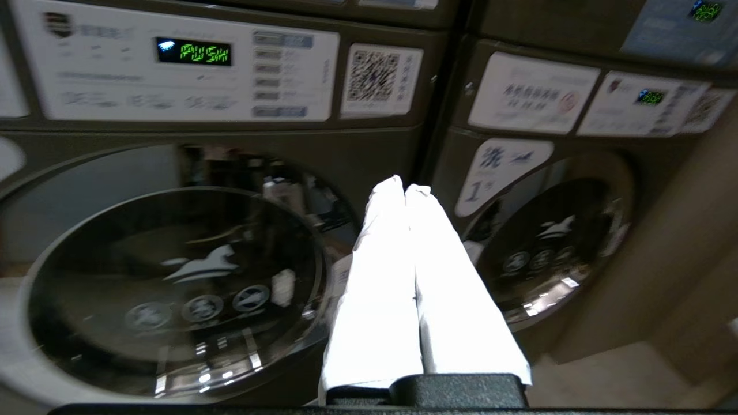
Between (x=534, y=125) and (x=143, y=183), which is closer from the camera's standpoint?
(x=143, y=183)

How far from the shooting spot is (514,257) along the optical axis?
0.83 metres

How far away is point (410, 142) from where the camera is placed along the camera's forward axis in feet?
1.86

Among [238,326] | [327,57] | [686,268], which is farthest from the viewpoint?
[686,268]

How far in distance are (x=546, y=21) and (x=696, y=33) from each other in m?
0.29

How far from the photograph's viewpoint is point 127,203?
0.46 metres

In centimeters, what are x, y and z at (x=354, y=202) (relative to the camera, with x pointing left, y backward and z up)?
(2.4, -59.1, 1.7)

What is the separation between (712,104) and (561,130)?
1.214 ft

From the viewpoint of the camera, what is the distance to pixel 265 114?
0.44m

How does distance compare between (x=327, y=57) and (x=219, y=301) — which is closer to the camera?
(x=327, y=57)

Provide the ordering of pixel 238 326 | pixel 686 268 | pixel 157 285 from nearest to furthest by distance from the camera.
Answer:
pixel 157 285 → pixel 238 326 → pixel 686 268

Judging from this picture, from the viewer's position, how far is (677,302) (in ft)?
4.41

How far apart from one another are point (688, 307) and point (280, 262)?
1479 mm

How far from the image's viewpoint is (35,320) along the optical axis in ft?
1.63

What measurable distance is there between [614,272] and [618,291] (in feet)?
0.42

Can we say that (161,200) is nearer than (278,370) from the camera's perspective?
Yes

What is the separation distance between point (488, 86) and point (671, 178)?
618mm

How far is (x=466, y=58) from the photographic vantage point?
0.53 meters

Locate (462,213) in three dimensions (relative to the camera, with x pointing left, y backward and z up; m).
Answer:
(-0.165, -0.674, 0.000)

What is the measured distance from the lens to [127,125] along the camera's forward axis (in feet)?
1.27

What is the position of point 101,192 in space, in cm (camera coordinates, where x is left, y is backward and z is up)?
(30.8, -43.0, 2.5)

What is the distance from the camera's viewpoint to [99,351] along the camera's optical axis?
58.2 centimetres

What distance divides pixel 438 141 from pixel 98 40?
0.45m
